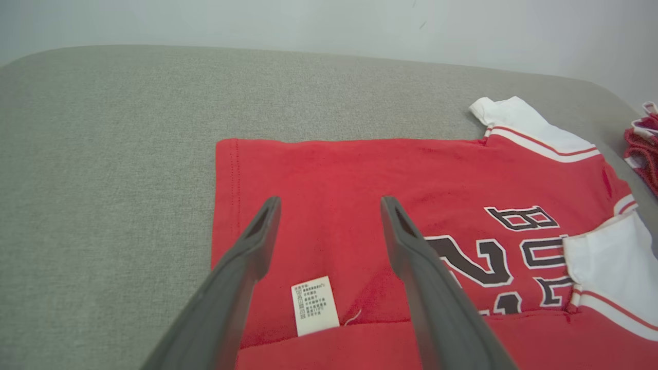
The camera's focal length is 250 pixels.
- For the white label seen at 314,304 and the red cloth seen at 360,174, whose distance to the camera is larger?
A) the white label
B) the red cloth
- B
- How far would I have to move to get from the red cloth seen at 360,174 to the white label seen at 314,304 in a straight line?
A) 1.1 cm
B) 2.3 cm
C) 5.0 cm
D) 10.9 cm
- D
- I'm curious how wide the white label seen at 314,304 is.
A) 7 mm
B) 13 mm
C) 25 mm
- C
